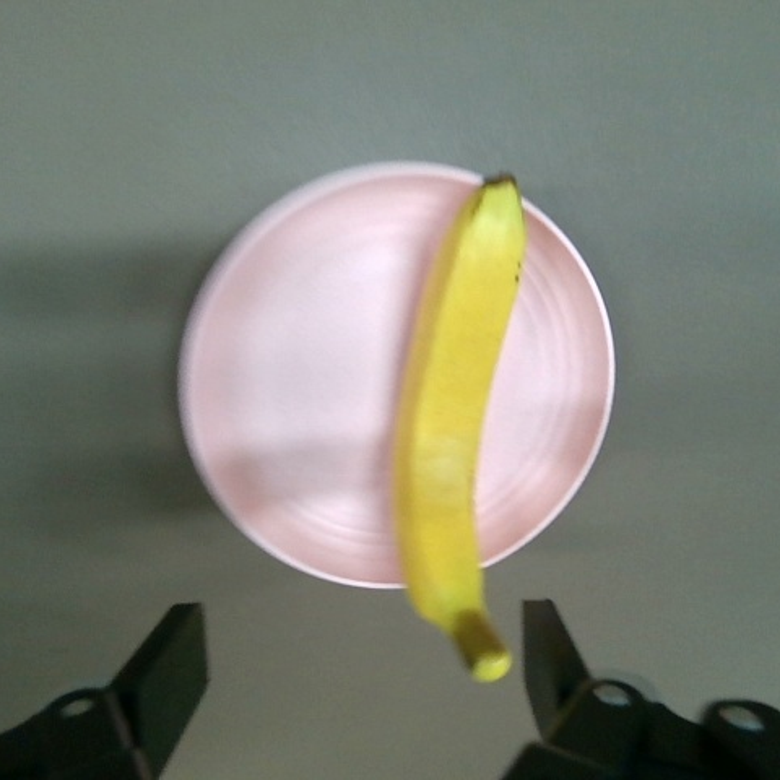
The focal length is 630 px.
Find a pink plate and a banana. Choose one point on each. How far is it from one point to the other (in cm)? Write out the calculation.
Pink plate: at (290, 376), depth ≈ 29.0 cm
Banana: at (450, 423), depth ≈ 29.3 cm
Gap across the image ≈ 7.7 cm
Depth gap = 29.3 - 29.0 = 0.3 cm
Straight-line distance = √(gap across the image² + depth gap²) = √(7.7² + 0.3²) = 7.7 cm
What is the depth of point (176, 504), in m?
0.31
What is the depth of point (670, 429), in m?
0.34
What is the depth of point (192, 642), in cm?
14.4
